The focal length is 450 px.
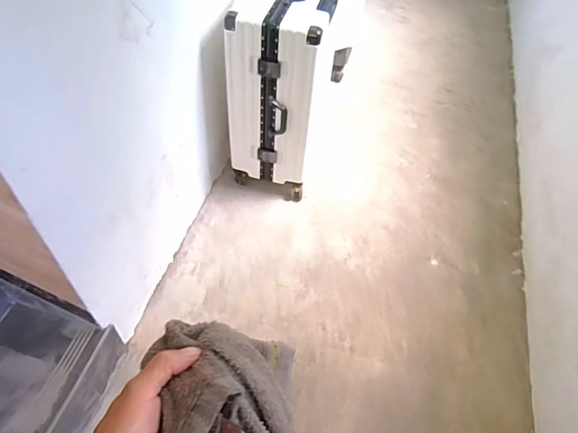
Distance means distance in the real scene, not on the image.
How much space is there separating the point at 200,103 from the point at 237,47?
0.727ft

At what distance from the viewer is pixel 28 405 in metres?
1.05

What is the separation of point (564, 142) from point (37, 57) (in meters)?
1.52

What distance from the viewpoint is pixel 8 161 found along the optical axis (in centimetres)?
73.6

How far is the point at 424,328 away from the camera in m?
1.44

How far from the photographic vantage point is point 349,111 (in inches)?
81.09

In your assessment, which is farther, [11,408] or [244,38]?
[244,38]

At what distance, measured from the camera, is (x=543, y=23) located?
1989 mm

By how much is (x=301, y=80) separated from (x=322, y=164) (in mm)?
521

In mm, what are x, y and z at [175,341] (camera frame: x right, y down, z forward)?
(-91, 100, 360)

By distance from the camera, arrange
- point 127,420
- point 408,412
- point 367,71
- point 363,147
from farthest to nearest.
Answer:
point 367,71
point 363,147
point 408,412
point 127,420

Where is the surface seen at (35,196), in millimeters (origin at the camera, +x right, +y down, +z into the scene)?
(-472, -38, 826)

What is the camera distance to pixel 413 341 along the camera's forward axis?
140.6 cm

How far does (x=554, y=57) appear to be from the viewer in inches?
70.41

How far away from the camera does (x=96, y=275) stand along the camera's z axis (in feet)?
3.63

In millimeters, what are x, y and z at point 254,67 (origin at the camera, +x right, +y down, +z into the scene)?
(-105, -457, 1359)

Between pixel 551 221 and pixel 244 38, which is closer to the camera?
pixel 244 38

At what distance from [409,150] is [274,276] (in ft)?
2.84

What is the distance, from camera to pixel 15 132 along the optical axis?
0.75 m

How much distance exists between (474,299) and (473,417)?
38.1 centimetres

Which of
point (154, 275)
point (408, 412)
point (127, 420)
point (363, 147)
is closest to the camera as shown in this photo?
point (127, 420)

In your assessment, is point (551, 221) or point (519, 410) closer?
point (519, 410)

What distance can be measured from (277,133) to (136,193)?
0.54 meters
